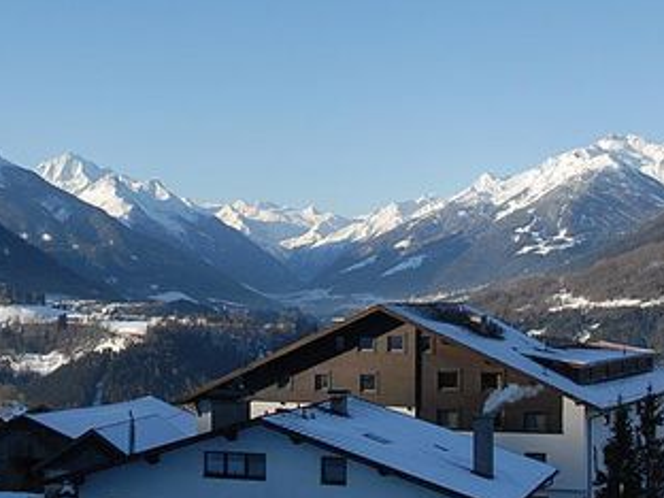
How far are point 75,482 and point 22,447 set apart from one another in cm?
2492

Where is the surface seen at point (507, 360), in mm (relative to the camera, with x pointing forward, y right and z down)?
(52725, 7222, 4618)

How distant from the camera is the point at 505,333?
60.5 metres

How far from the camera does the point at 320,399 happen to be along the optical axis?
54.6 meters

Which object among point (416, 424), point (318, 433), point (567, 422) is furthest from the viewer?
point (567, 422)

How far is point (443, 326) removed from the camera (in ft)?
180

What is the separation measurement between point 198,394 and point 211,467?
18.6m

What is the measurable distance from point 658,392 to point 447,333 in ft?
43.3

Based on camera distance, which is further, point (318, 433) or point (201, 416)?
point (201, 416)

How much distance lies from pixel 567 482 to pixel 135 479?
73.6ft

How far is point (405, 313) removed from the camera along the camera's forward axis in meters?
54.5

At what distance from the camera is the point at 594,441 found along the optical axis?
5245 centimetres

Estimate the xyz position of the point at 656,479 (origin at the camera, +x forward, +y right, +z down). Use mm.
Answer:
(38346, 9622, 6874)

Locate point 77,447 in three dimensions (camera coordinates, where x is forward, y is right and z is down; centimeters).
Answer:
(4994, -1020, 800)

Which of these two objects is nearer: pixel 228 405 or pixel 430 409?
pixel 228 405

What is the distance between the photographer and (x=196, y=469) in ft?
110

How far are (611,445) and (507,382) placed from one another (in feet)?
56.7

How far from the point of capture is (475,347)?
53125mm

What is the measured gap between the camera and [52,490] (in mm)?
39630

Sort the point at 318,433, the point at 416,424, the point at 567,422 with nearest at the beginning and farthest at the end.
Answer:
the point at 318,433
the point at 416,424
the point at 567,422

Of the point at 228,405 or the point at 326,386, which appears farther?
the point at 326,386

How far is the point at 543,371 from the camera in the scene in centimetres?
5358

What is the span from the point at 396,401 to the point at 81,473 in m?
22.4
